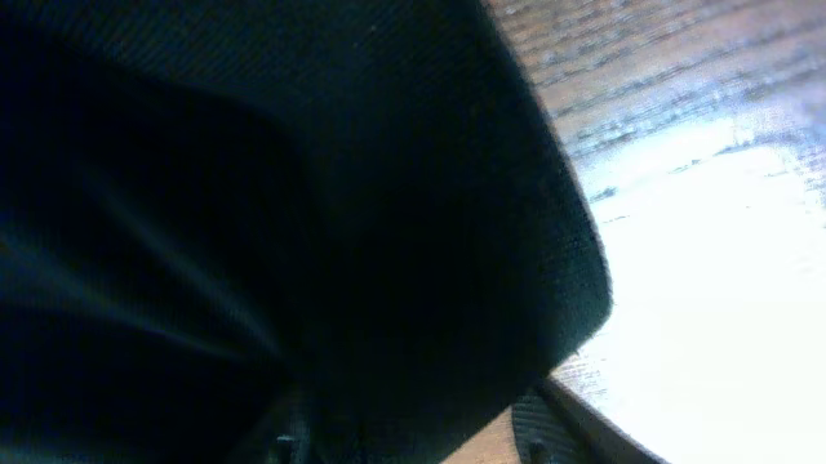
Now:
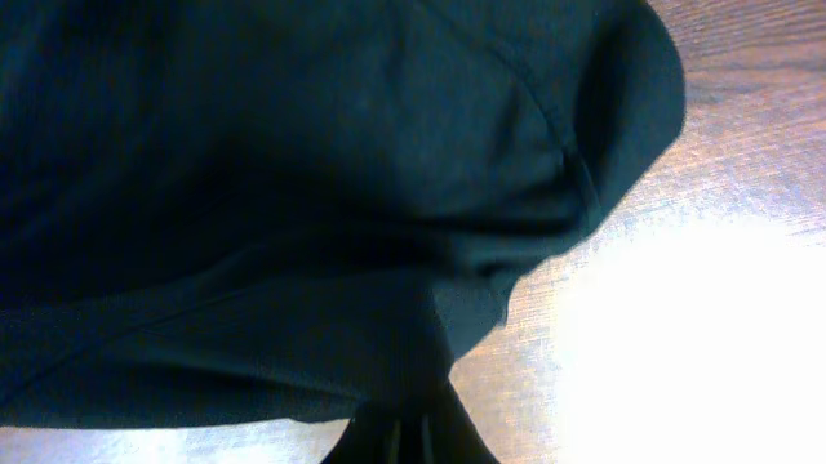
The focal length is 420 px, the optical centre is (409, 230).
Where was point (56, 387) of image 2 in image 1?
out of view
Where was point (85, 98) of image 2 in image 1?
out of view
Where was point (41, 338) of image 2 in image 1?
out of view
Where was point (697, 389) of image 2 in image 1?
out of view
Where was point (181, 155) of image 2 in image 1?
out of view
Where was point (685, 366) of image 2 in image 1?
out of view
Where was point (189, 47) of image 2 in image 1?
out of view
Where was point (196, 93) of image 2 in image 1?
out of view
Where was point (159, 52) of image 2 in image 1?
out of view
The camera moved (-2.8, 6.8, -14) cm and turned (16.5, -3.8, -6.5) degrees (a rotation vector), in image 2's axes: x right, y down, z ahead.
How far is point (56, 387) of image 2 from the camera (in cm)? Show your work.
Same point in image 1: out of view, so can't triangulate
Depth by eye: about 24.0 cm
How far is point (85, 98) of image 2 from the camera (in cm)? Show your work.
Same point in image 1: out of view, so can't triangulate
Depth by eye: about 23.4 cm
